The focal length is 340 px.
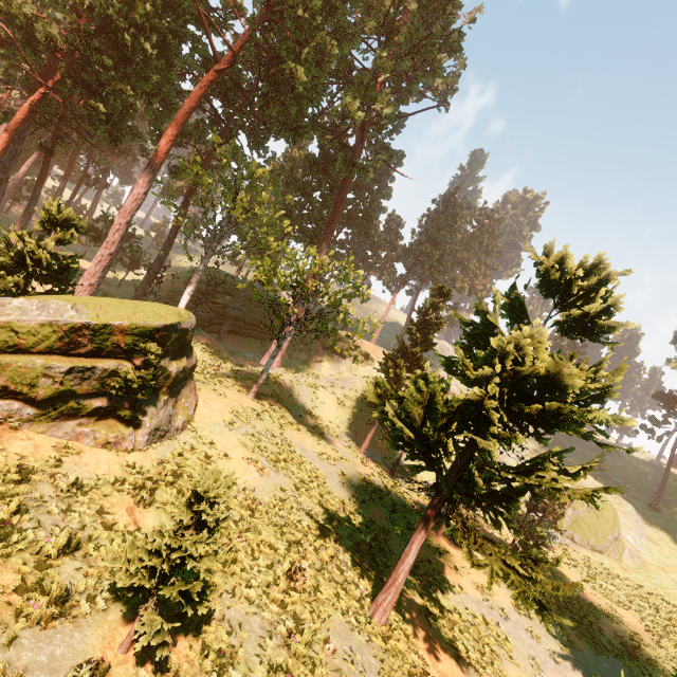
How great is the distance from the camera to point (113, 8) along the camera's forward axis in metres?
19.4

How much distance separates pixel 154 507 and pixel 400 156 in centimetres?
4199

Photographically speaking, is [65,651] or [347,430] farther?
[347,430]

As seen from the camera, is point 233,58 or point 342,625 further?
point 233,58

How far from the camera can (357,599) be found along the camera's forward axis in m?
10.9

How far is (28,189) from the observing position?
135 ft

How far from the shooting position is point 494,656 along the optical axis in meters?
13.3

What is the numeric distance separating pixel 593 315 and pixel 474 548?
796cm

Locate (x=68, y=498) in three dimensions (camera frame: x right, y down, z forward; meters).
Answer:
(-7.07, 4.19, 8.86)

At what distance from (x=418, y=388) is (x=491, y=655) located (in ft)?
38.2

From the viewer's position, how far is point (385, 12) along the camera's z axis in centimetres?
2889

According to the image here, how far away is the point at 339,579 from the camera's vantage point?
37.7 feet

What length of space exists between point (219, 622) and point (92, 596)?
2802mm

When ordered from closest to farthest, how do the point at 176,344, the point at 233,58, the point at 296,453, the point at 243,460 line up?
the point at 176,344 < the point at 243,460 < the point at 296,453 < the point at 233,58

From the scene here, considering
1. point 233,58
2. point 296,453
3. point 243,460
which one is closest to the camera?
point 243,460

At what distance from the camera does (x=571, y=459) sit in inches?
2206

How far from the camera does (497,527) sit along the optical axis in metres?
11.5

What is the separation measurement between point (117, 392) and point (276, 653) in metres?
8.82

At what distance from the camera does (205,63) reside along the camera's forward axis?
28.1 meters

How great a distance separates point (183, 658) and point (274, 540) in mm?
4981

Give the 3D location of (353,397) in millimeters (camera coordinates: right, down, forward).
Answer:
(1559, 5967, 34406)

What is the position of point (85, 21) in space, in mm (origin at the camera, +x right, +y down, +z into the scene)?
(-17226, -21541, 23016)
